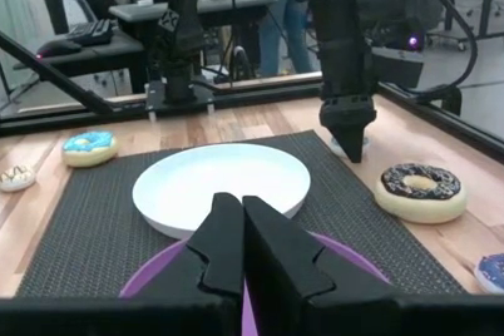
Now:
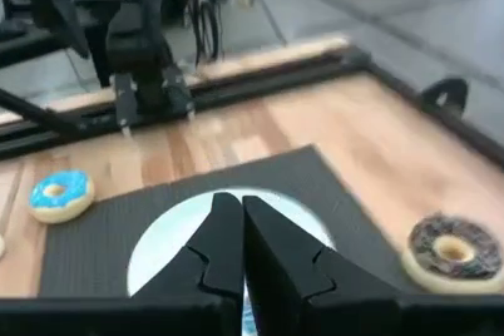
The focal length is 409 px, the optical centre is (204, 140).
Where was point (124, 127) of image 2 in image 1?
[151, 111]
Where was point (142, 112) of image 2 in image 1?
[168, 103]
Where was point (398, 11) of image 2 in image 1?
hidden
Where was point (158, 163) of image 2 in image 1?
[175, 137]
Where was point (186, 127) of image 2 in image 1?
[204, 117]
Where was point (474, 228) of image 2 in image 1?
[439, 170]
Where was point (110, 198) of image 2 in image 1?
[130, 155]
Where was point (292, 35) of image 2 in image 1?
hidden
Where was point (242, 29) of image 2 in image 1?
hidden
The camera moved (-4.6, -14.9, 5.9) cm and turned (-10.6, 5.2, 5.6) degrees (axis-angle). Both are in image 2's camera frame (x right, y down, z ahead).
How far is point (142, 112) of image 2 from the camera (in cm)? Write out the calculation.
In image 1: (168, 103)
Lens distortion: small
Corrected for the turn = (168, 103) rotated by (10.6, -5.2, -5.6) degrees = (121, 29)
Parallax in y = 29 - 112 = -83 px
Pixels from centre = 29 - 140 = -111 px
Depth = (focal length × move down - pixels from centre × move ahead) / parallax = (409 × (-14.9) - (-111) × 5.9) / (-83) = (-6094.1 - (-654.9)) / (-83) = -5439.2 / (-83) = 65.5 cm
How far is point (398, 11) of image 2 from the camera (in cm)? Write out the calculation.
In image 1: hidden, so can't triangulate
Depth ≈ 309.2 cm
